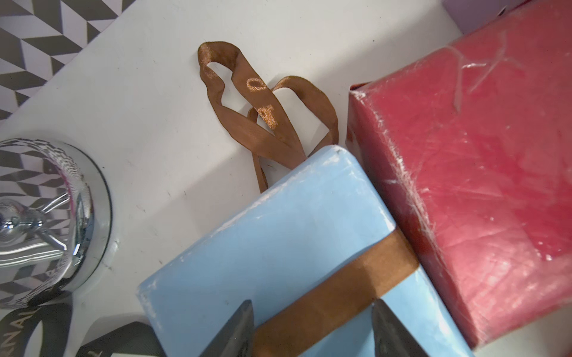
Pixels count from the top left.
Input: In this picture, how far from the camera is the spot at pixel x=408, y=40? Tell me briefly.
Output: The estimated depth of the spot at pixel x=408, y=40 from the camera is 18.6 centimetres.
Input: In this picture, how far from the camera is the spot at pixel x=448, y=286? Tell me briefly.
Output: The estimated depth of the spot at pixel x=448, y=286 from the camera is 9.2 centimetres.
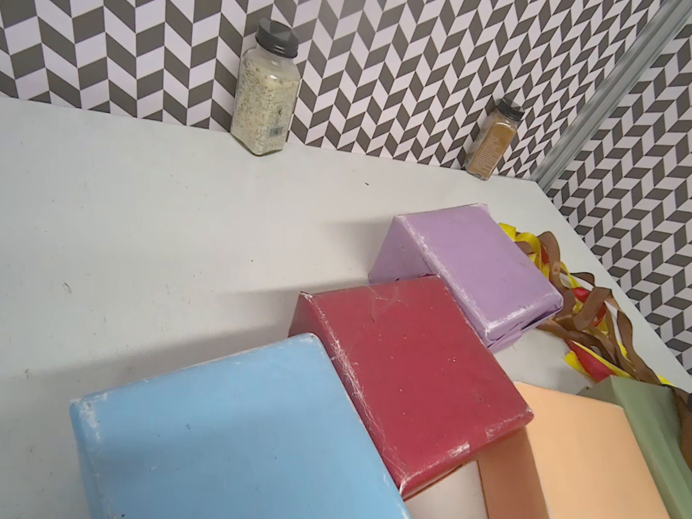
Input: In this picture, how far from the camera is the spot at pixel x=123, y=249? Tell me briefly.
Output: The estimated depth of the spot at pixel x=123, y=249 from the camera is 33.2 centimetres.
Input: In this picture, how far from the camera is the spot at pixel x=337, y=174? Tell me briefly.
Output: The estimated depth of the spot at pixel x=337, y=174 from the camera is 56.0 centimetres.
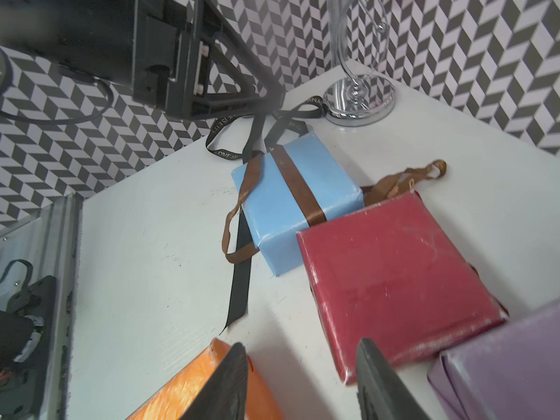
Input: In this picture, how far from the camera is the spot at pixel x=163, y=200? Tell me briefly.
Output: The estimated depth of the spot at pixel x=163, y=200 from the camera is 45.6 centimetres.
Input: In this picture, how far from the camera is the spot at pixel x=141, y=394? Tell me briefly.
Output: The estimated depth of the spot at pixel x=141, y=394 from the camera is 26.7 centimetres.
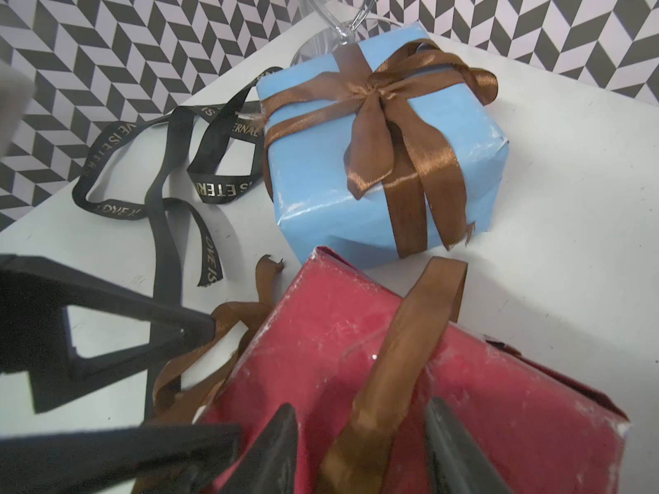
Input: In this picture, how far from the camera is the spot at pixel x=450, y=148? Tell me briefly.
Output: The estimated depth of the spot at pixel x=450, y=148 from the camera is 15.2 centimetres.
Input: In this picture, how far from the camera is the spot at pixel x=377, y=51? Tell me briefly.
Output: The estimated depth of the spot at pixel x=377, y=51 from the camera is 20.7 centimetres.
